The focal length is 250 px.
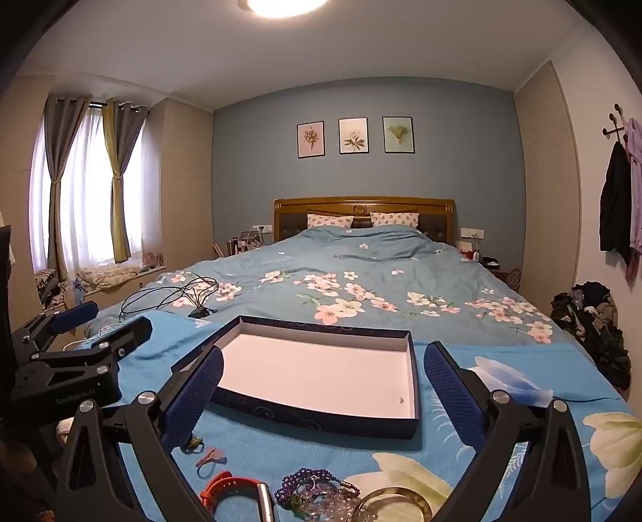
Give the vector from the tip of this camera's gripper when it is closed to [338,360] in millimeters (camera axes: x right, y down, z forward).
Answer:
(21, 83, 215)

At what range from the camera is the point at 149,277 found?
1.994 meters

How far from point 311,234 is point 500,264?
6.311 feet

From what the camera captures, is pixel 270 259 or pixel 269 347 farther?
pixel 270 259

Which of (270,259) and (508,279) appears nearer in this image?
(270,259)

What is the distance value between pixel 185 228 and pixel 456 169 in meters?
2.907

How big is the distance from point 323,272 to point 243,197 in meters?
2.111

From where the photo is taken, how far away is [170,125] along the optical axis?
1.891m

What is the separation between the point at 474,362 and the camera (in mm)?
303

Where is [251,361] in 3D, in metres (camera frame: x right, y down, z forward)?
(-0.105, 0.124, 0.340)

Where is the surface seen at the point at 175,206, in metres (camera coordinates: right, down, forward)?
(-1.587, -0.779, 2.249)

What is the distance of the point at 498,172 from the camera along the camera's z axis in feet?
5.897

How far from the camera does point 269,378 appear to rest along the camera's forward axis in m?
0.303

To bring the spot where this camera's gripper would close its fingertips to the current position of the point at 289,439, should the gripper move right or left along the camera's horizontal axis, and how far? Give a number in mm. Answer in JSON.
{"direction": "left", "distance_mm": 34}

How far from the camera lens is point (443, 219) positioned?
202.0 centimetres

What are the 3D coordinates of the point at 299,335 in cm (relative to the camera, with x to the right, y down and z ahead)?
(-3.9, 9.6, 40.1)

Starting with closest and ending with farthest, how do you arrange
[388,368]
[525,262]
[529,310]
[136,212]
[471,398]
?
[471,398]
[388,368]
[529,310]
[525,262]
[136,212]

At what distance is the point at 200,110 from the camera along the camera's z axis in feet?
7.334

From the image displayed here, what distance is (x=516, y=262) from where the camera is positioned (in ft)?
6.456

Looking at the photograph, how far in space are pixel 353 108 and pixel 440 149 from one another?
3.137 feet

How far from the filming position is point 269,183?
252.6 centimetres

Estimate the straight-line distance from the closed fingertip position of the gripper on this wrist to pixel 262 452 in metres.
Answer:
0.154

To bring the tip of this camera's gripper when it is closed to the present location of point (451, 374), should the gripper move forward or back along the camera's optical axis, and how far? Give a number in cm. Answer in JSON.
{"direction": "back", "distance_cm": 4.7}

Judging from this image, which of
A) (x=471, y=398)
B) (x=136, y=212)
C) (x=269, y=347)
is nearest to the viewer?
(x=471, y=398)

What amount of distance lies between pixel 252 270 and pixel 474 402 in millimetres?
1218

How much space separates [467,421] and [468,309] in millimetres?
774

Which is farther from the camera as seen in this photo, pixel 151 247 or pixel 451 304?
pixel 151 247
